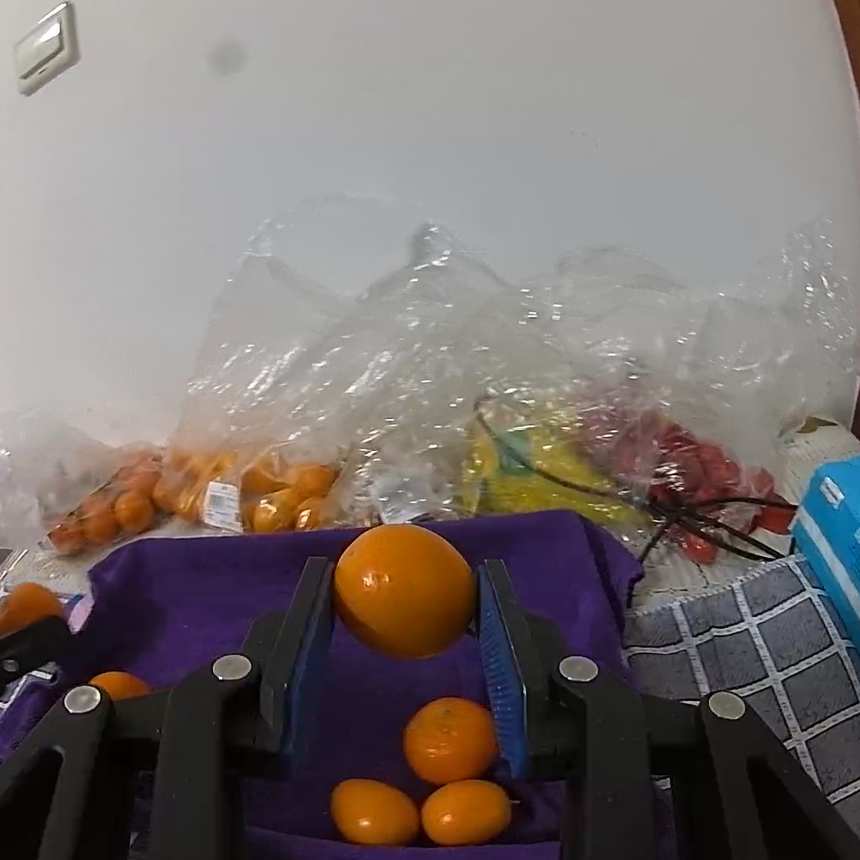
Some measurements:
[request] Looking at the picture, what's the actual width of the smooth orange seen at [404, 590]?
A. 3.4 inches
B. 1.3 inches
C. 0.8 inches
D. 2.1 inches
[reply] B
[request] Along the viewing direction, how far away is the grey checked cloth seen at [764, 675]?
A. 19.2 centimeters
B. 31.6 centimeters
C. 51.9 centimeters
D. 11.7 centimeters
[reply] A
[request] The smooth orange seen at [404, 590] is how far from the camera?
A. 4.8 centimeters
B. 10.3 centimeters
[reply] B
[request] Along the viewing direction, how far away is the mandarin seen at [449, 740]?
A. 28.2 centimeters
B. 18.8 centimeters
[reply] B
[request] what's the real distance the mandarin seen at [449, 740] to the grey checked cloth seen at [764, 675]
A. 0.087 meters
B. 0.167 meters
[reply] B
